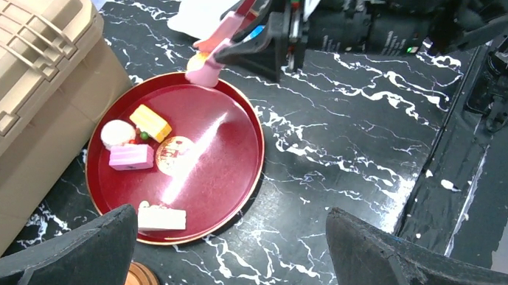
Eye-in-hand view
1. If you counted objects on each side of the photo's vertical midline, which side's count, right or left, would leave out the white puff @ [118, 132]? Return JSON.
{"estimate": "right"}
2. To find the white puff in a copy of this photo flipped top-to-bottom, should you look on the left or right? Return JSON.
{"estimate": "left"}
